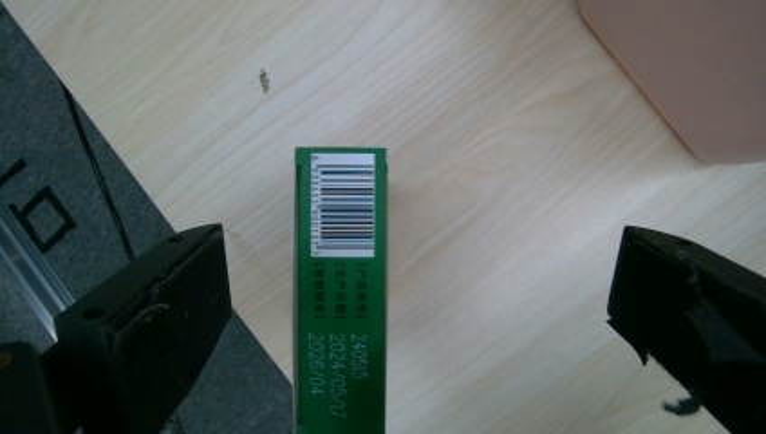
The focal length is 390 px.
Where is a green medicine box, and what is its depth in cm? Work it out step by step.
Pixel: (342, 172)
Edges: (297, 291), (385, 291)
Span in the image = 385 − 297 = 88 px
Real span ≈ 2.7 cm
Distance from the camera = focal length × real span ÷ span in the image = 390 × 2.7 ÷ 88 = 12.0 cm
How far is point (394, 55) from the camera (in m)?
0.257
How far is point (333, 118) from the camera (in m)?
0.261
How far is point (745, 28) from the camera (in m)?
0.165
